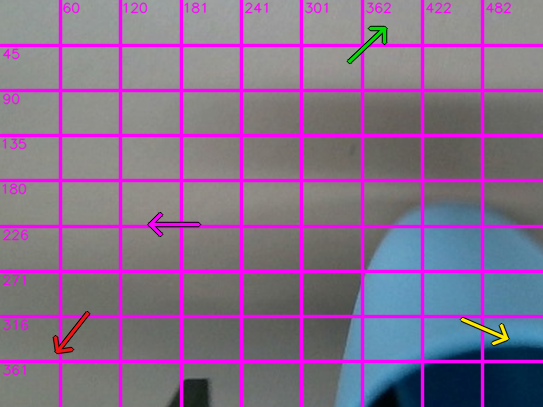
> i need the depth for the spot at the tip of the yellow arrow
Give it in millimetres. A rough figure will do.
Roughly 121 millimetres from the viewpoint.
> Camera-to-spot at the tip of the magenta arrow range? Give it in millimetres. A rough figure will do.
Roughly 231 millimetres from the viewpoint.
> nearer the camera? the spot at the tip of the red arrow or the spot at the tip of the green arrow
The spot at the tip of the green arrow, I think.
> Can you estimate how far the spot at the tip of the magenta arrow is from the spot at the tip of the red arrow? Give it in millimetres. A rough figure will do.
~81 millimetres
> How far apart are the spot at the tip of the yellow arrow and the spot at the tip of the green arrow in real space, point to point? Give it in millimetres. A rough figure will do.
My estimate is 117 millimetres.
